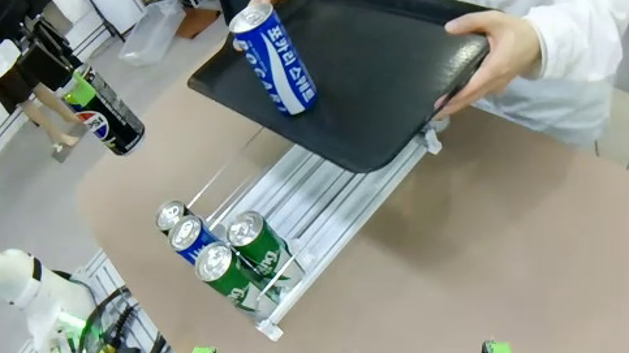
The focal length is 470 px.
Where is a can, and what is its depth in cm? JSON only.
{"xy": [258, 30], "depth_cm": 47.9}
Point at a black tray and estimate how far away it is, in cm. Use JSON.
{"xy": [377, 50], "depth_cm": 59.3}
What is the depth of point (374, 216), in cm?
67.9
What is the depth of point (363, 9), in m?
0.656
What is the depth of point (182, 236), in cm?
57.6
